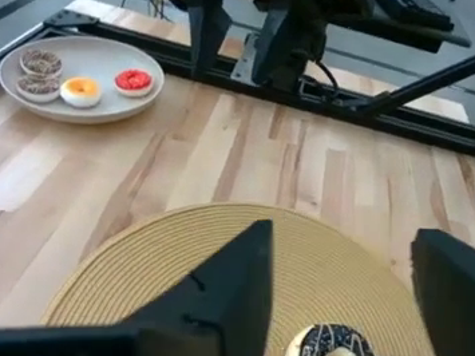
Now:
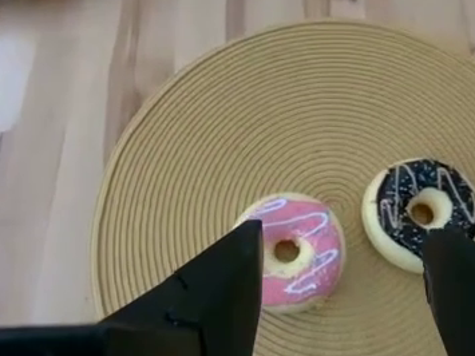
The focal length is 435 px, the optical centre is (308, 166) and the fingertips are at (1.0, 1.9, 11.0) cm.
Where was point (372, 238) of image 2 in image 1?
out of view
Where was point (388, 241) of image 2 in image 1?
out of view
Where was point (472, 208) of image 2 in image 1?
out of view
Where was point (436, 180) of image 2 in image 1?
[350, 342]
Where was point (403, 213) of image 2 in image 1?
out of view
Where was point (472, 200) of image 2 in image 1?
out of view
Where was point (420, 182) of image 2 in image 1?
[337, 341]
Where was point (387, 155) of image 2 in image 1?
[313, 318]
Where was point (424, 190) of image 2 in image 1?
[339, 349]
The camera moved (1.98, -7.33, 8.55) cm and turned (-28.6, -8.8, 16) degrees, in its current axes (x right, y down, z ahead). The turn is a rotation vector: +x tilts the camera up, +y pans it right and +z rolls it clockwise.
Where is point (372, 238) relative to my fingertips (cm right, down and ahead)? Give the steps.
Match in image 1: out of view, so can't triangulate
Estimated depth ≈ 29.7 cm
Right of the camera = (x - centre x) × depth / focal length = (372 - 308) × 29.7 / 435 = 4.4 cm
Down from the camera = (y - centre y) × depth / focal length = (238 - 166) × 29.7 / 435 = 4.9 cm
Offset = (right, down, depth) - fingertips = (4.4, 4.9, 29.7) - (1.0, 1.9, 11.0) = (3.4, 3.0, 18.7) cm
Between the fingers? no
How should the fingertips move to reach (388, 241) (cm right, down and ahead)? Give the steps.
Match in image 1: out of view, so can't triangulate
Estimated depth ≈ 28.9 cm
Right of the camera = (x - centre x) × depth / focal length = (388 - 308) × 28.9 / 435 = 5.3 cm
Down from the camera = (y - centre y) × depth / focal length = (241 - 166) × 28.9 / 435 = 5.0 cm
Offset = (right, down, depth) - fingertips = (5.3, 5.0, 28.9) - (1.0, 1.9, 11.0) = (4.3, 3.1, 17.9) cm
Between the fingers? no
